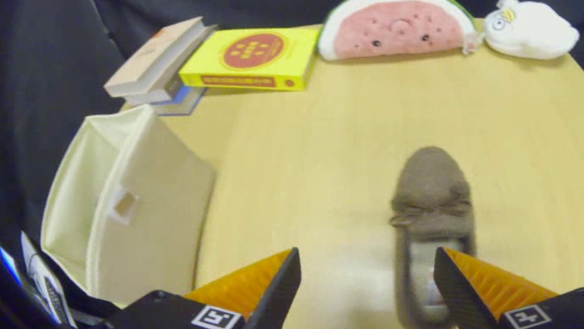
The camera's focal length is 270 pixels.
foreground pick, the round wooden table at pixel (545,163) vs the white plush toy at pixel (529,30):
round wooden table
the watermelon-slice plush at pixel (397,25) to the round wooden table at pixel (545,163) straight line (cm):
35.9
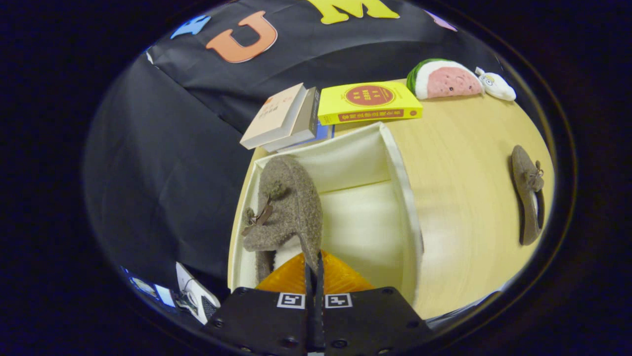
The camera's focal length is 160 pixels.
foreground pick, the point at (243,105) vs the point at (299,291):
point at (299,291)
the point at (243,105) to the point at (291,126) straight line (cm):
54.7
